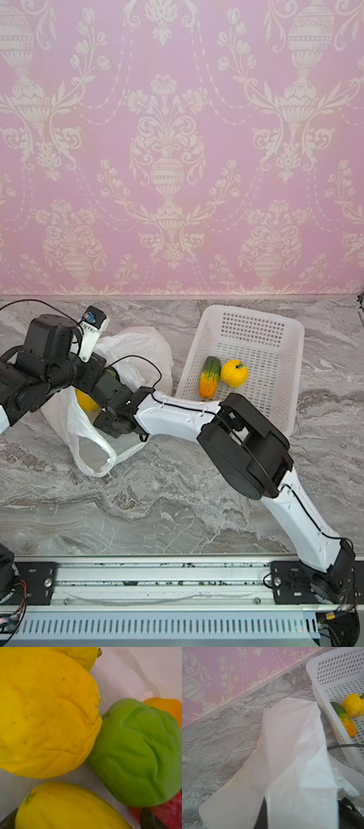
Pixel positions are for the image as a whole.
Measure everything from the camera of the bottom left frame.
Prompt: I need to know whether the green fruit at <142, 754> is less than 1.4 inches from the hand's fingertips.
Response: No

